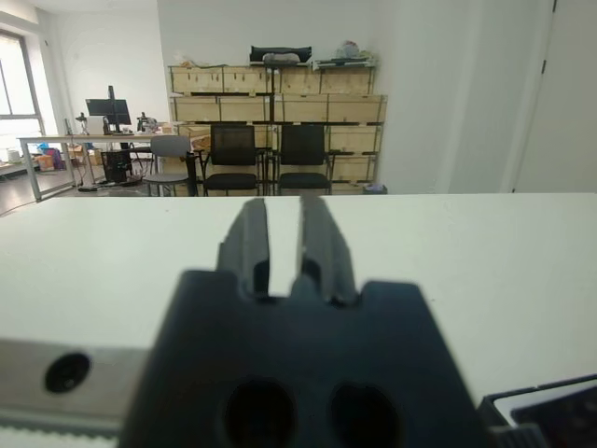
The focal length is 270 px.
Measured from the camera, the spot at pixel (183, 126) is 255.8 centimetres away.
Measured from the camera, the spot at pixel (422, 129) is 251.6 centimetres away.
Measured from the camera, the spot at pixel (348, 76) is 254.2 centimetres away.
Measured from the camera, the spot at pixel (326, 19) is 252.9 centimetres away.
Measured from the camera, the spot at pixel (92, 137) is 250.1 centimetres away.
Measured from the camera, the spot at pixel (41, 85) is 366.2 centimetres away.
